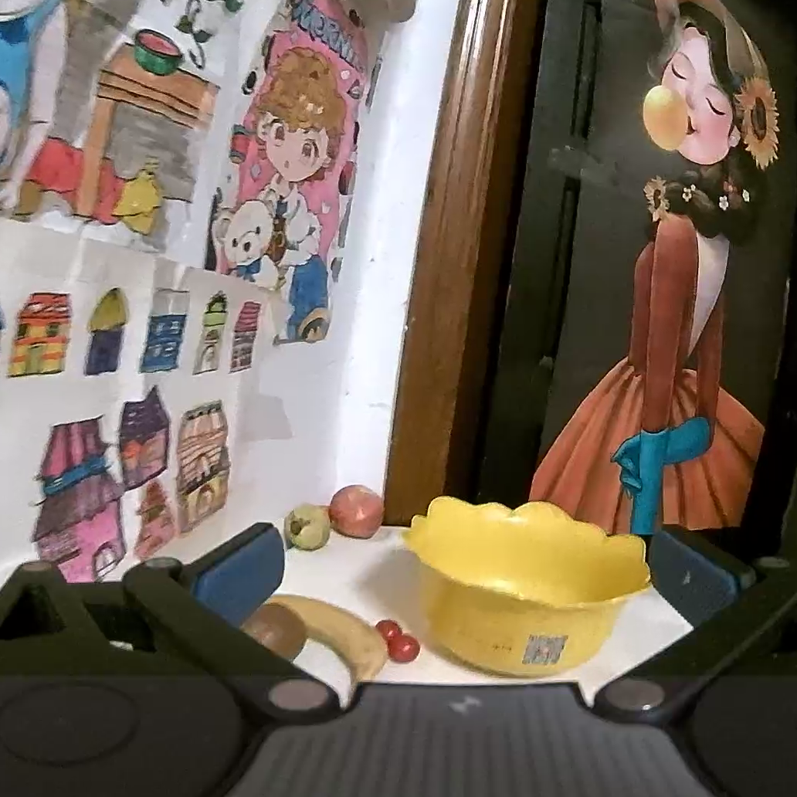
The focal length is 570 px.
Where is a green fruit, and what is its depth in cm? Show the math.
Pixel: (308, 528)
Endpoints: (307, 503), (307, 551)
Span in pixels = 551 − 503 = 48 px
Real span ≈ 5.4 cm
Distance = focal length × real span / span in pixels = 570 × 5.4 / 48 = 64.1 cm
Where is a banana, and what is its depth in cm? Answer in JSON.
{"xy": [339, 631], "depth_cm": 42.4}
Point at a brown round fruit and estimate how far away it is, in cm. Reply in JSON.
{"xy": [273, 627], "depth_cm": 38.3}
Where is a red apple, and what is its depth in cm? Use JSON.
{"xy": [356, 511], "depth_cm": 66.7}
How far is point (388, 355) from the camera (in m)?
0.736
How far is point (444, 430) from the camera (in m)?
0.730
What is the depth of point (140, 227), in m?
0.321
